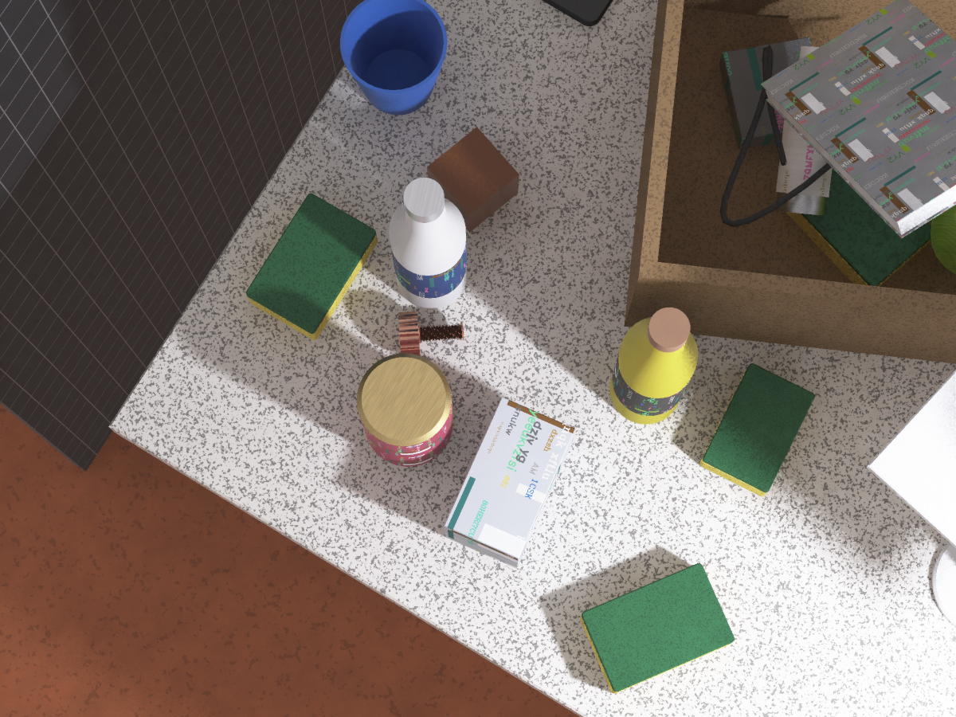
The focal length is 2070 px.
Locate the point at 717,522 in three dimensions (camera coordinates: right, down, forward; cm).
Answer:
(19.7, 13.5, 170.6)

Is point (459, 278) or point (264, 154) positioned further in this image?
point (264, 154)

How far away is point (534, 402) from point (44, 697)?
1126 millimetres

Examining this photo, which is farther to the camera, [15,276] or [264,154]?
[264,154]

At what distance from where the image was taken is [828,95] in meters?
1.623

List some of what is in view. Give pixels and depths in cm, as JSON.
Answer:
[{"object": "box", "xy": [509, 482], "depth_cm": 163.9}, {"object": "sponge", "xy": [312, 266], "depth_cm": 172.0}]

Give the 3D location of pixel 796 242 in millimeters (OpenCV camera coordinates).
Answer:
(269, -98, 1752)

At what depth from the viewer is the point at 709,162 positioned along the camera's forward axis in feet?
5.797

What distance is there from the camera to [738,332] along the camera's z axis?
1.715m

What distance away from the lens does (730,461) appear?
1.686m

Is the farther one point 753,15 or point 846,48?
point 753,15

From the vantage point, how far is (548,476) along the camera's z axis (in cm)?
164.0

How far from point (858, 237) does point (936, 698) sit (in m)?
0.381

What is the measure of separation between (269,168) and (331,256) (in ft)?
3.233

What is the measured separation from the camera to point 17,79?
1.766 meters

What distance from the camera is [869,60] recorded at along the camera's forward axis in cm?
163.1

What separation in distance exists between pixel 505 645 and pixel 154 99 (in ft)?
2.456

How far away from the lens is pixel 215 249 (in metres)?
2.655
